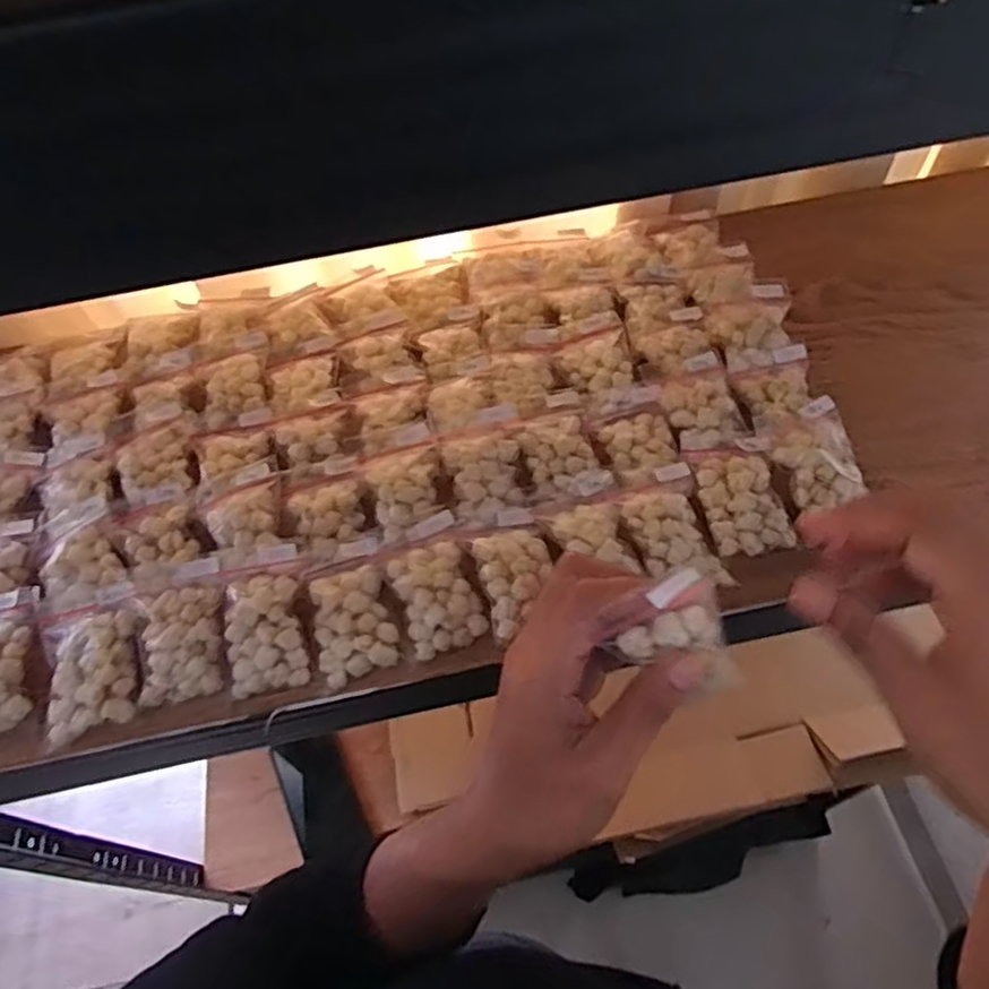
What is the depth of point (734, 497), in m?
0.368
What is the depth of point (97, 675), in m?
0.335
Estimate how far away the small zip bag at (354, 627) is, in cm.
34.9
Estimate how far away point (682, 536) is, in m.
0.355
